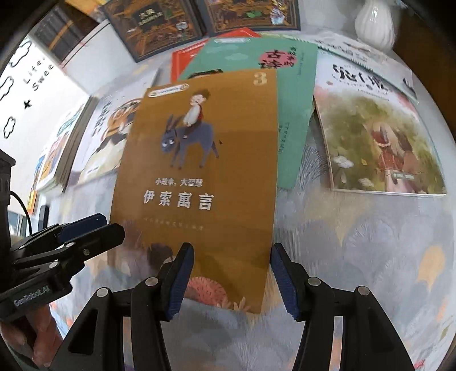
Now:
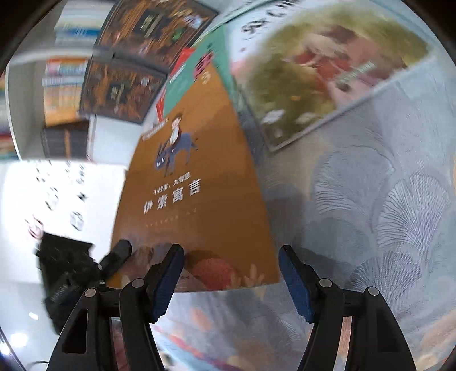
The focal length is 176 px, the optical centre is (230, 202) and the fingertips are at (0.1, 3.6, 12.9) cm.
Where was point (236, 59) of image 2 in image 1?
[321, 85]
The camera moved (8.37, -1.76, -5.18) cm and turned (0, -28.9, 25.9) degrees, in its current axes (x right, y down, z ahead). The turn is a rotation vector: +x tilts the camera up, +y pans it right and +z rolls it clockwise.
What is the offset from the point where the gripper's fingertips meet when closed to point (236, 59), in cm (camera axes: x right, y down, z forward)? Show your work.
In image 1: (321, 85)
Lens distortion: too large to triangulate
Depth ≈ 14.4 cm
Right of the camera ≈ 0.7 cm
Down from the camera ≈ -15.5 cm
From the fingertips = (right, down, depth) - fingertips = (0.7, -15.5, 14.4) - (0.1, 3.6, 12.9) = (0.6, -19.1, 1.5) cm
Between the fingers? no
